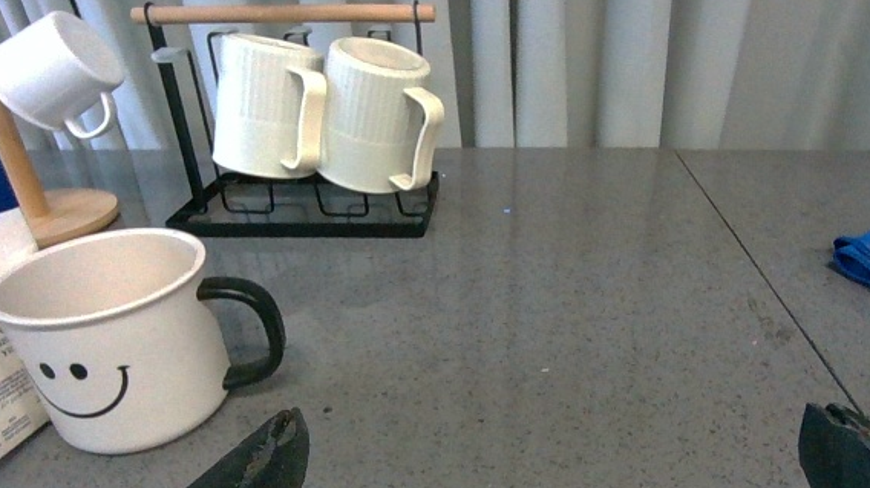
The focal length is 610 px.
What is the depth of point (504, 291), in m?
0.439
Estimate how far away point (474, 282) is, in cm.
45.3
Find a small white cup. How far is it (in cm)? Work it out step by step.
Position in the image: (273, 84)
Edges: (263, 176), (275, 40)
Size in the image = √((275 - 263)² + (176 - 40)²) = 137 px
Physical size ≈ 10.0 cm
Depth = focal length × physical size / size in the image = 610 × 10.0 / 137 = 44.5 cm
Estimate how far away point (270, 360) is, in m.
0.332
